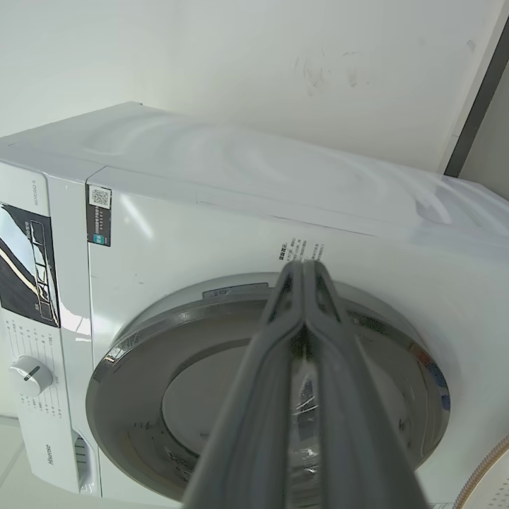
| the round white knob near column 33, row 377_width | 5.1 cm |
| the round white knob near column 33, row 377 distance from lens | 45.4 cm |
